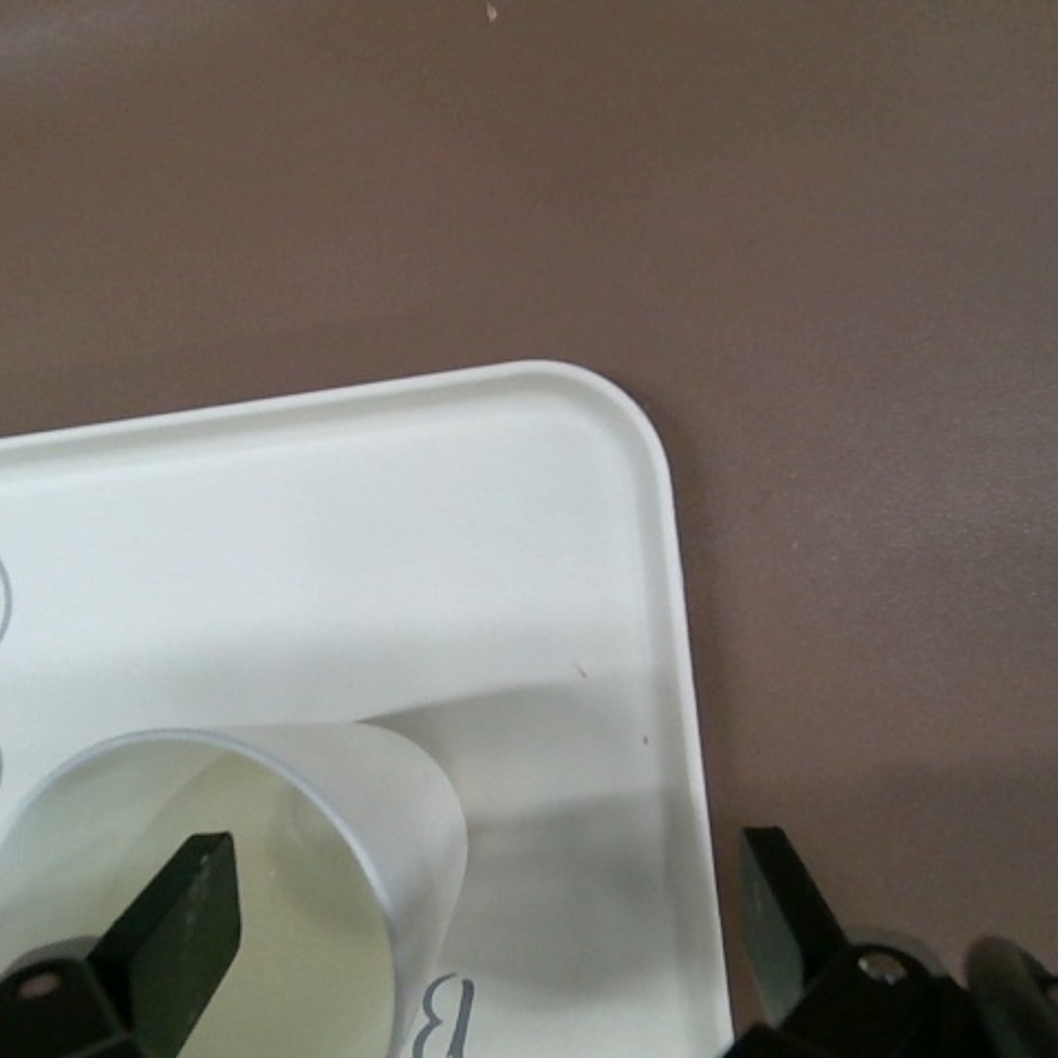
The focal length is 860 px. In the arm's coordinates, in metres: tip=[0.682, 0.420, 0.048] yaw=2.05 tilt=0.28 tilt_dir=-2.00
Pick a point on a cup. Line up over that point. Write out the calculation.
Cup: pixel (344, 821)
Where the gripper would land: (530, 793)
Gap right in the picture ≈ -0.017 m
Gap up in the picture ≈ 0.011 m, after correcting for the viewing angle (in raw pixels, the point is below the landing spot)
Picture right, in the arm's axes = (cos(yaw), sin(yaw)) = (cos(2.05), sin(2.05)) = (-0.461, 0.887)
Picture up, in the arm's axes = (-sin(yaw), cos(yaw)) = (-0.887, -0.461)
Move = gap right × picture right + gap up × picture up = -0.017 × (-0.461, 0.887) + 0.011 × (-0.887, -0.461) = (-0.002, -0.020) m
Target = tip + move = (0.682, 0.420) + (-0.002, -0.020) = (0.680, 0.400) m
Length of the move = √((-0.002)² + (-0.020)²) = 0.02010 m
Already lined up (within 0.02 m)? 0.02010 ≥ 0.02, so no
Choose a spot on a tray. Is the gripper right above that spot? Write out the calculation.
Tray: pixel (437, 556)
Where the gripper would land: (530, 793)
Gap right in the picture ≈ -0.023 m
Gap up in the picture ≈ 0.059 m
Picture right, in the arm's axes = (cos(yaw), sin(yaw)) = (cos(2.05), sin(2.05)) = (-0.461, 0.887)
Picture up, in the arm's axes = (-sin(yaw), cos(yaw)) = (-0.887, -0.461)
Move = gap right × picture right + gap up × picture up = -0.023 × (-0.461, 0.887) + 0.059 × (-0.887, -0.461) = (-0.042, -0.048) m
Target = tip + move = (0.682, 0.420) + (-0.042, -0.048) = (0.640, 0.372) m
Length of the move = √((-0.042)² + (-0.048)²) = 0.064 m
Lined up (within 0.02 m)? 0.064 ≥ 0.02, so no
